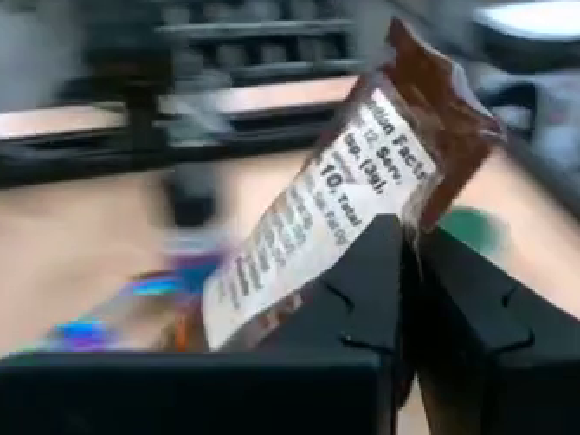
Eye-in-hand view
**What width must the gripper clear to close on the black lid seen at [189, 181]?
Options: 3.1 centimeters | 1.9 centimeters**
3.1 centimeters

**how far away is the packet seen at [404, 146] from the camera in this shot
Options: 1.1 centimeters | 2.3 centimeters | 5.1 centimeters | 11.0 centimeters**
11.0 centimeters

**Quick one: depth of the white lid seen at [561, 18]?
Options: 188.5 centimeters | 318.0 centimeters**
188.5 centimeters

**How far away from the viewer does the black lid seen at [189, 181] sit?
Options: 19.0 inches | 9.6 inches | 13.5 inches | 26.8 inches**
13.5 inches

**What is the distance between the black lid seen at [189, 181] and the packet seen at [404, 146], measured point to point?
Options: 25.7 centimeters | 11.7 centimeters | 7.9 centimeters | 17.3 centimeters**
25.7 centimeters

